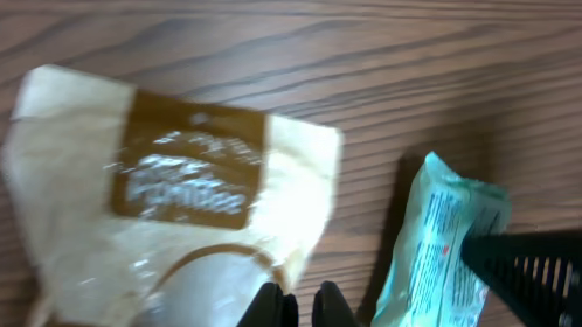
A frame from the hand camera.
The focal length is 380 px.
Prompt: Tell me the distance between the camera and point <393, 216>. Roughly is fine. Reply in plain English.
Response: Measured from the camera, point <393, 216> is 23 centimeters away.

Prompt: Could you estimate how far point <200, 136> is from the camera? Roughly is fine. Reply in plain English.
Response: The scene depth at point <200, 136> is 18 centimeters.

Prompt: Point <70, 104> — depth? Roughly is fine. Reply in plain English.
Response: Point <70, 104> lies at roughly 17 centimeters from the camera.

